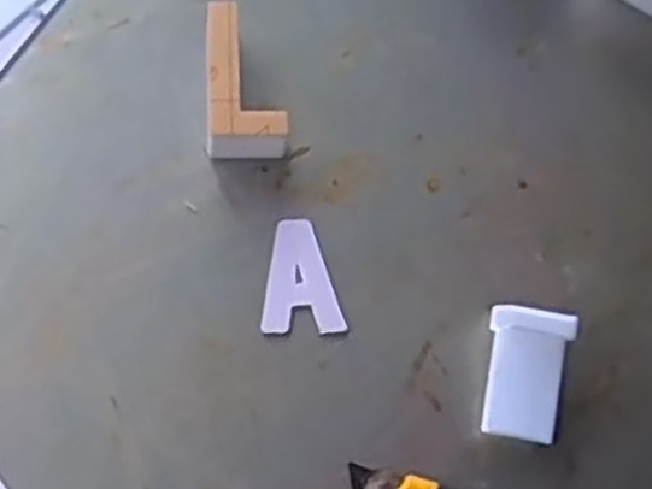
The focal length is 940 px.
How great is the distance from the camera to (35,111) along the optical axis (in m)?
0.684

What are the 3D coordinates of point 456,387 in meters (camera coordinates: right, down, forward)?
(0.087, 0.096, 0.653)

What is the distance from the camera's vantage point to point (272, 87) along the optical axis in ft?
2.361

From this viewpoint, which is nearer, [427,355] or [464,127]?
[427,355]

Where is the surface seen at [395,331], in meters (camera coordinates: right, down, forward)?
(0.047, 0.060, 0.660)

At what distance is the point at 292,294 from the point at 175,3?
25.7 centimetres

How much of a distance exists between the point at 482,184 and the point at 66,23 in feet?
1.127

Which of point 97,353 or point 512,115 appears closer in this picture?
point 97,353

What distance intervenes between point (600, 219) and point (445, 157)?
4.80 inches

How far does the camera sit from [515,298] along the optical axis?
682mm

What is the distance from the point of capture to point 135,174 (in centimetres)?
68.1

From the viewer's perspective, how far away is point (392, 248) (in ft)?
2.254

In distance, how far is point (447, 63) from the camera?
2.496ft

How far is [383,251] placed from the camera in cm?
68.5

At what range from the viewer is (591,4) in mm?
796

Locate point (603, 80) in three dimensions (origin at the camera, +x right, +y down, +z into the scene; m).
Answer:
(0.219, -0.132, 0.766)

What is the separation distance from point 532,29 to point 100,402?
0.456 m

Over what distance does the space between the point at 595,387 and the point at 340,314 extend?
0.181 m

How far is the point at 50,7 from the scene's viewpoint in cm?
71.2

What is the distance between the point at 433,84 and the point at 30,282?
347 mm
